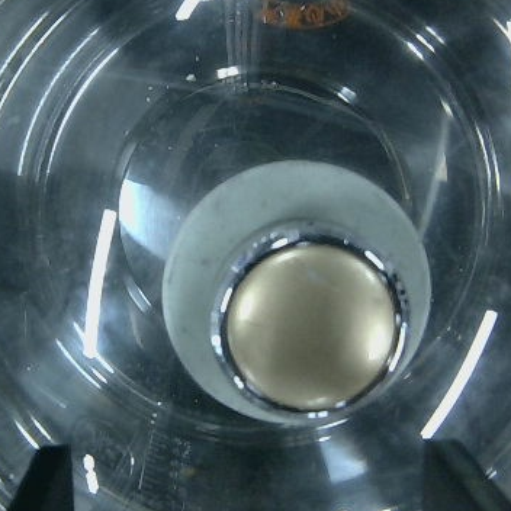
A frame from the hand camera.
Input: Looking through the gripper camera, what's the vertical distance between the gripper's aim line and the lid at (338, 112) in m? Tell me briefly.
Output: You need 0.090 metres up.
Input: Does the end effector need a leftward or rightward shift to align with the lid at (338, 112)? Tell me briefly.
Output: From what I can see, right.
Input: Question for the scene: gripper goes 0.1 metres ahead in its facing direction — is the lid at (338, 112) still beyond it?
Output: Yes.
